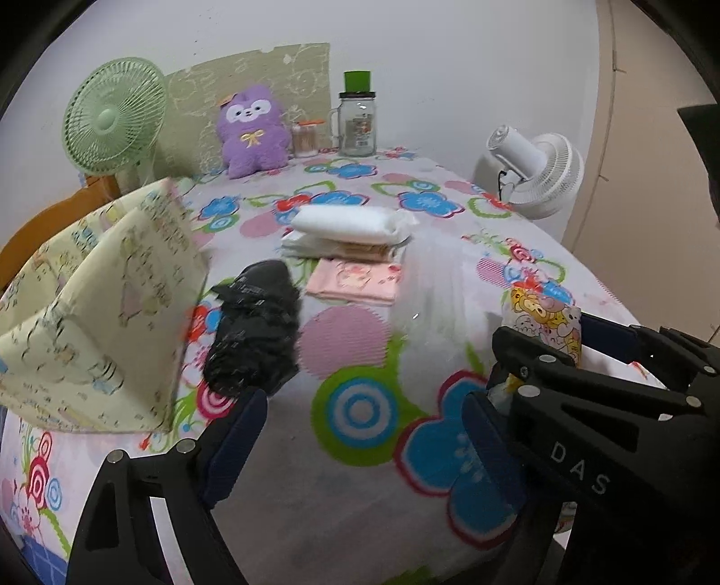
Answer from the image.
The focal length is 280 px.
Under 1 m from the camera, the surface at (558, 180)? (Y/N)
Y
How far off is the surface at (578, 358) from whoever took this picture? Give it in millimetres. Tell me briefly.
The surface at (578, 358) is at a depth of 115 mm.
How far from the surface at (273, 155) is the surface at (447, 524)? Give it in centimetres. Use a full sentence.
The vector from the surface at (447, 524) to the surface at (273, 155) has a length of 56.4 cm.
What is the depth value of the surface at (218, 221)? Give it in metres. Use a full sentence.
Relative to the camera, the surface at (218, 221) sits at a depth of 0.306 m.
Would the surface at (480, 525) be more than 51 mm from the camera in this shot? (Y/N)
Y
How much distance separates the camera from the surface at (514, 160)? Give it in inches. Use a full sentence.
The surface at (514, 160) has a depth from the camera of 22.2 in.
